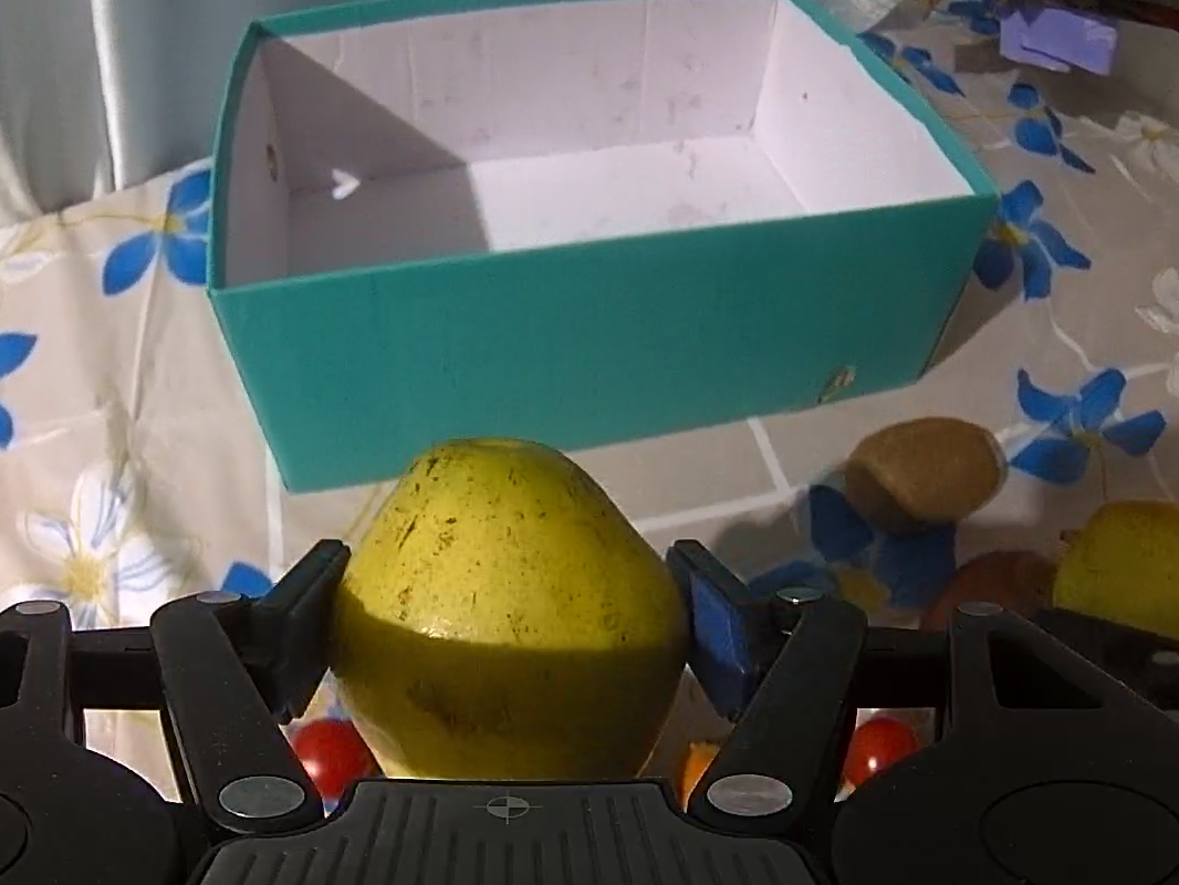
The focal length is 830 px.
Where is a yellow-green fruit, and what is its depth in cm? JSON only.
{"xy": [504, 627], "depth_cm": 10.7}
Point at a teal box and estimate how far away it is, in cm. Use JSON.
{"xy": [622, 207], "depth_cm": 43.2}
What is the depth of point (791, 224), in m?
0.254
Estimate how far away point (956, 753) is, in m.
0.061
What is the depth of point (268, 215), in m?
0.372
